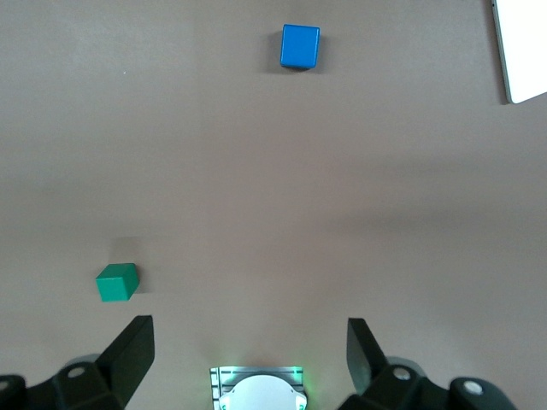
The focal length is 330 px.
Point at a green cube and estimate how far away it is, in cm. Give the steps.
Pixel: (118, 279)
Opposite edges: (97, 283), (138, 281)
Size in the image = sqrt((138 - 97)**2 + (283 - 281)**2) = 41 px
Real size ~ 7.1 cm
Depth = focal length * real size / size in the image = 330 * 7.1 / 41 = 57.1 cm
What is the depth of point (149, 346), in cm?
14.6
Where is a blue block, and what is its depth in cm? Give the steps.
Pixel: (301, 38)
Opposite edges: (281, 44), (318, 48)
Size in the image = sqrt((318 - 281)**2 + (48 - 44)**2) = 37 px
Real size ~ 5.0 cm
Depth = focal length * real size / size in the image = 330 * 5.0 / 37 = 44.6 cm
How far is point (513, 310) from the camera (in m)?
0.653
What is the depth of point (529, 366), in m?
0.701
